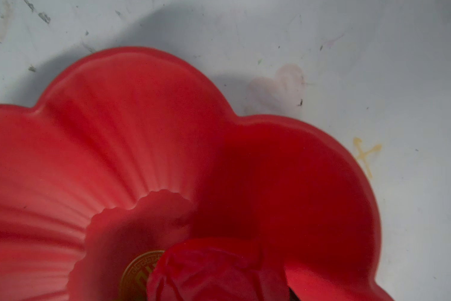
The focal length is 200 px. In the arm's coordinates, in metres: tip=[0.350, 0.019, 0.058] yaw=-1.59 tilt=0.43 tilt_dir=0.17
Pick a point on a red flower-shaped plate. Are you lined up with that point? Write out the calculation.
Red flower-shaped plate: at (70, 185)
Going straight down, the gripper lands at: (215, 297)
Error right in the picture ≈ -0.091 m
Error up in the picture ≈ 0.047 m
Picture right, in the arm's axes = (cos(yaw), sin(yaw)) = (cos(-1.59), sin(-1.59)) = (-0.019, -1.000)
Picture up, in the arm's axes = (-sin(yaw), cos(yaw)) = (1.000, -0.019)
Move = error right * picture right + error up * picture up = -0.091 * (-0.019, -1.000) + 0.047 * (1.000, -0.019) = (0.049, 0.090) m
New position = tip + move = (0.350, 0.019) + (0.049, 0.090) = (0.399, 0.109) m
Distance to move = sqrt(0.049^2 + 0.090^2) = 0.102 m
Lined up (within 0.02 m)? 0.102 >= 0.02, so no
